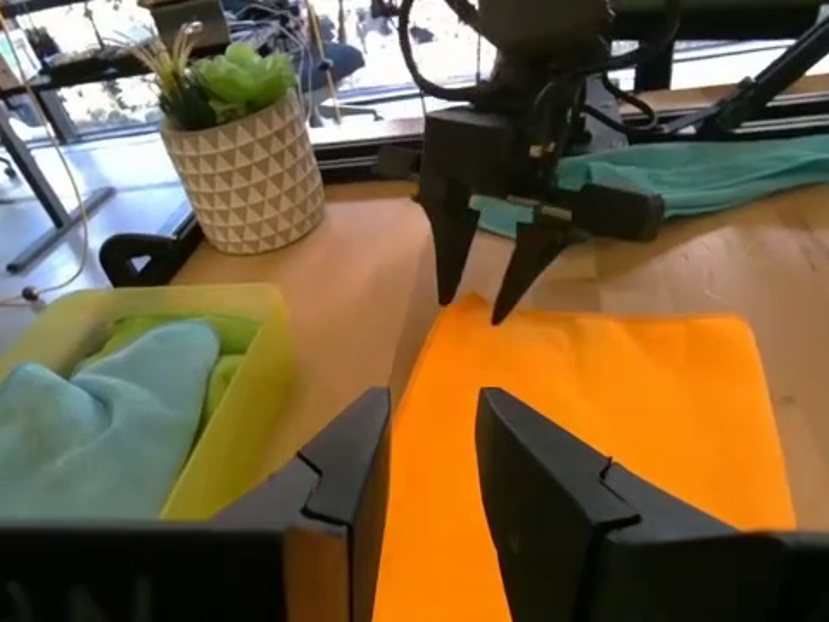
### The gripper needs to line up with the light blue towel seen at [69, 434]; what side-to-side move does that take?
Left by 18.0 cm.

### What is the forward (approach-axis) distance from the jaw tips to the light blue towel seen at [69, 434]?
Approx. 16.3 cm.

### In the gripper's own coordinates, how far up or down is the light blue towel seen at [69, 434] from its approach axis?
Down by 10.6 cm.

